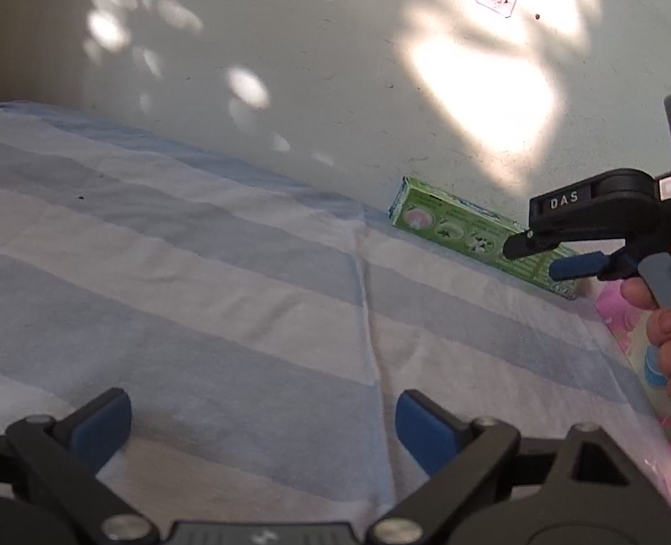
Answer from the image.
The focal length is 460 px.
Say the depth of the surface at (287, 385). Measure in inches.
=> 7 inches
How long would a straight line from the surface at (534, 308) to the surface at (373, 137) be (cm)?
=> 20 centimetres
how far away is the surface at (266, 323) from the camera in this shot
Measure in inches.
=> 8 inches
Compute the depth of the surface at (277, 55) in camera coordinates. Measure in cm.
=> 35 centimetres
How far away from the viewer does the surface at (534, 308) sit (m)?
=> 0.35 metres
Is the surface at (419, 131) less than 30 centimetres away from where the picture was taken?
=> No
